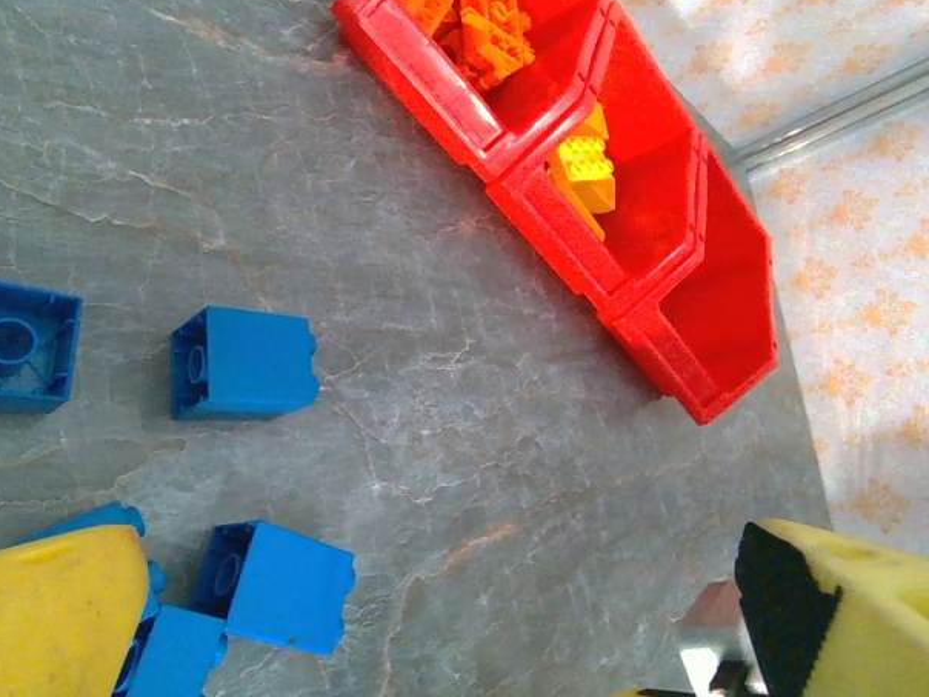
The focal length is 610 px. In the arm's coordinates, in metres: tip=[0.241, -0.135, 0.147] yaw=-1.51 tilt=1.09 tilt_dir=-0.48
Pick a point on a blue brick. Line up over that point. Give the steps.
Blue brick: at (11, 334)
Spot straight below the gripper: (127, 573)
Gap right in the picture ≈ -0.048 m
Gap up in the picture ≈ 0.061 m
Picture right, in the arm's axes = (cos(yaw), sin(yaw)) = (cos(-1.51), sin(-1.51)) = (0.061, -0.998)
Picture up, in the arm's axes = (-sin(yaw), cos(yaw)) = (0.998, 0.061)
Move = gap right × picture right + gap up × picture up = -0.048 × (0.061, -0.998) + 0.061 × (0.998, 0.061) = (0.058, 0.052) m
Goal = tip + move = (0.241, -0.135) + (0.058, 0.052) = (0.299, -0.083) m
Distance to move = √(0.058² + 0.052²) = 0.078 m
Lined up before moving (within 0.02 m)? 0.078 ≥ 0.02, so no
